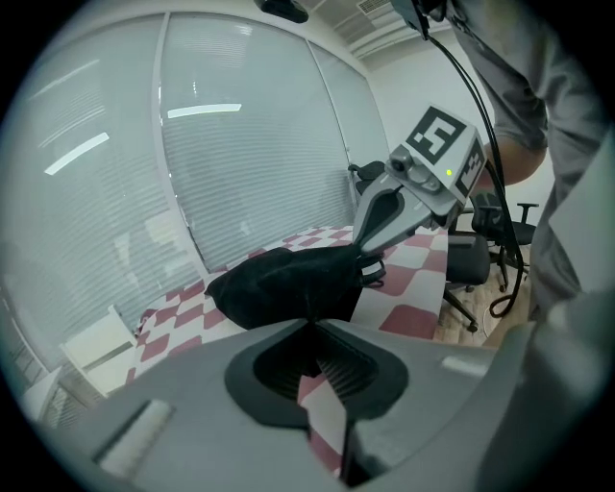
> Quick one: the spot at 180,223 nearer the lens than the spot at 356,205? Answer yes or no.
yes
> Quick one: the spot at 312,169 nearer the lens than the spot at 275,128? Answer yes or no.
no
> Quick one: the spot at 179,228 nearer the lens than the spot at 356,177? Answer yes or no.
yes
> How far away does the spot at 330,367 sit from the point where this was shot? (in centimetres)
8.7 cm
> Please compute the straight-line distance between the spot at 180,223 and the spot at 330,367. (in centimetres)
57.7 cm
